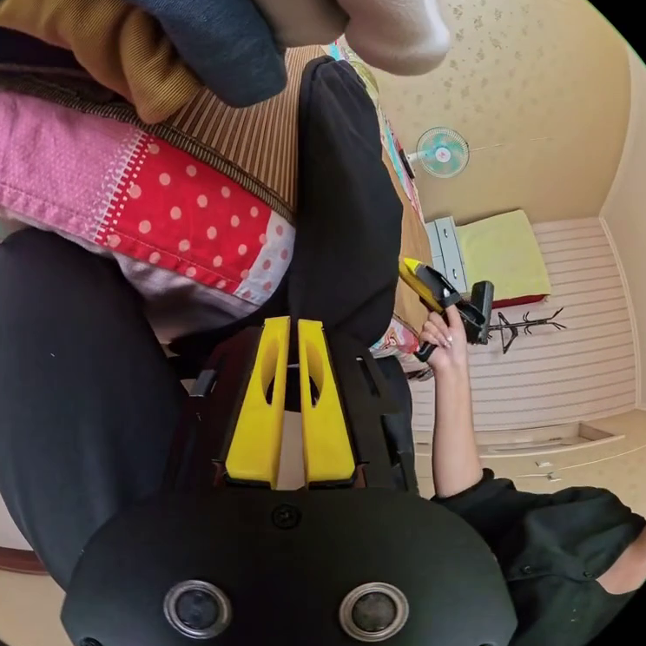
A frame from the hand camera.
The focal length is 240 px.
* **the spot at 173,266 depth estimate:** 17.9 cm.
* **the spot at 298,141 depth estimate:** 28.7 cm.
* **the spot at 113,313 camera depth:** 14.6 cm.
* **the spot at 352,459 vs the spot at 107,342 farther:** The spot at 107,342.
* **depth to the spot at 204,119:** 16.4 cm.
